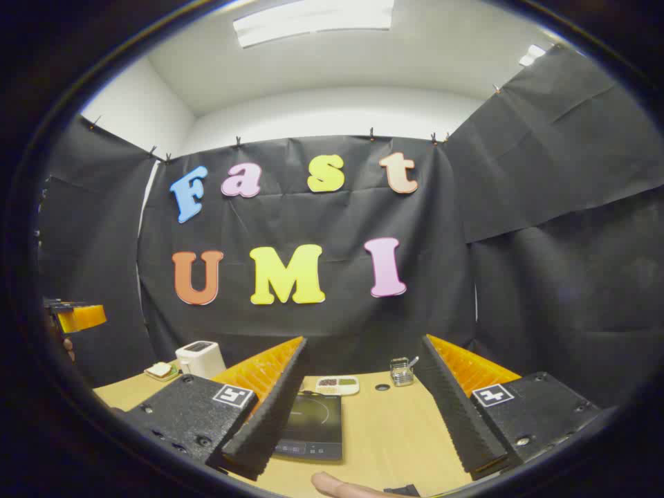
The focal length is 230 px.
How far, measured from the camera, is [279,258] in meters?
1.083

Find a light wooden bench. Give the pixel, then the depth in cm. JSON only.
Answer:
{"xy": [387, 422], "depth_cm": 41.4}

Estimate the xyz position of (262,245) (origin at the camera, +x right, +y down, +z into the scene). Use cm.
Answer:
(-35.6, -2.3, 109.6)

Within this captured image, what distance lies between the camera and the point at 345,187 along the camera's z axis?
118.1 centimetres

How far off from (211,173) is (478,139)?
1569 mm

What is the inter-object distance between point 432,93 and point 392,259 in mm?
2209

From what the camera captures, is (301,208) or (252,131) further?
(252,131)

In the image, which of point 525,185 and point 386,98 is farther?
point 386,98

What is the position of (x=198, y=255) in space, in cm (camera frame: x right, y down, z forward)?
(-74.4, 3.5, 106.6)

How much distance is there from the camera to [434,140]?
4.003ft

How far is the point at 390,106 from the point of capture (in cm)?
147.4

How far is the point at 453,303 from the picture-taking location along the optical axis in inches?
35.76

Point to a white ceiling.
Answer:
(345, 61)

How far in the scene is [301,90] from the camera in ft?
5.274

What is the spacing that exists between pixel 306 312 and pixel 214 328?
51.3 centimetres

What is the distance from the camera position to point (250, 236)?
1.108 meters

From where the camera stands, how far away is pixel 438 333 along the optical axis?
897 millimetres

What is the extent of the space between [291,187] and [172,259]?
85.3cm

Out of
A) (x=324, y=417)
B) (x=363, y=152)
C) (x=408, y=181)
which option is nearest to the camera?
(x=324, y=417)
